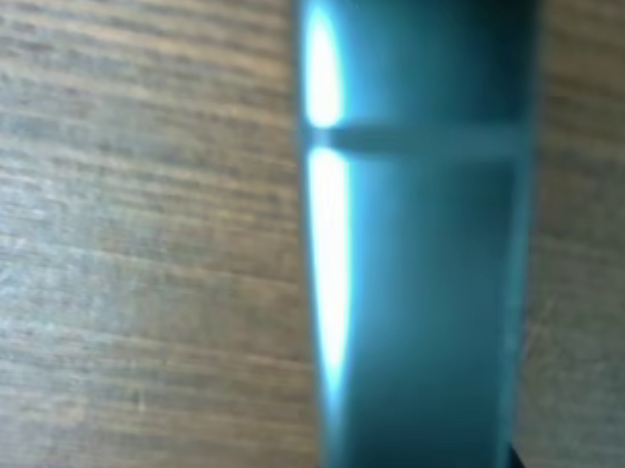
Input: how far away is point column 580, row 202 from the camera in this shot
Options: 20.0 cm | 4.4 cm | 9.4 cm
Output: 9.4 cm
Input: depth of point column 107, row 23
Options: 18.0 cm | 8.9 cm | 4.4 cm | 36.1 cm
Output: 8.9 cm
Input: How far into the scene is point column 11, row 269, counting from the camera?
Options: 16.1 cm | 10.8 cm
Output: 10.8 cm
